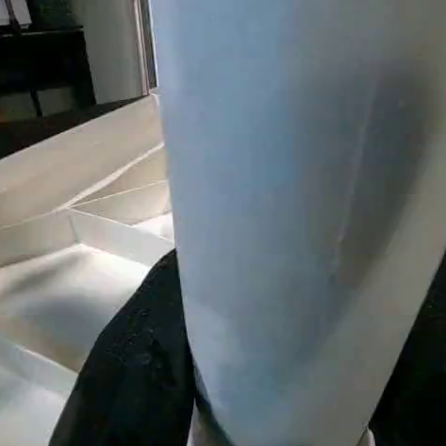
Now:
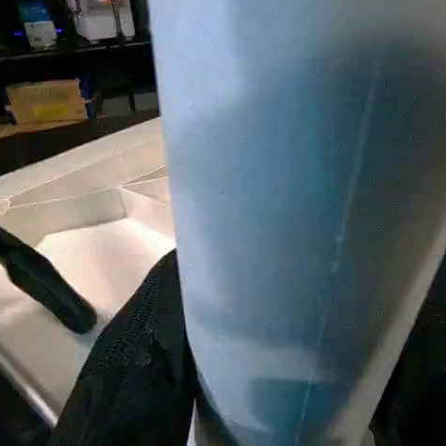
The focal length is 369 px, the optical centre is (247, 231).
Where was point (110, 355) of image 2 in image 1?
on the gripper
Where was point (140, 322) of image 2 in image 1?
on the gripper
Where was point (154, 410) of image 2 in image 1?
on the gripper
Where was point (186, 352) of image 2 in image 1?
on the gripper
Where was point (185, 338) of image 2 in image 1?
on the gripper
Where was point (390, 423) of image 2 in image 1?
on the gripper
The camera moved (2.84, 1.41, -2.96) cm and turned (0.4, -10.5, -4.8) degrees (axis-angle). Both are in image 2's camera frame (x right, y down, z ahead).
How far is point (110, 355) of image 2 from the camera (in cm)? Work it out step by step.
Match in image 1: it moves with the camera, so can't triangulate
Depth ≈ 6.2 cm
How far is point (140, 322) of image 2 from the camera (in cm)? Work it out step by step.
Match in image 1: it moves with the camera, so can't triangulate
Depth ≈ 6.8 cm
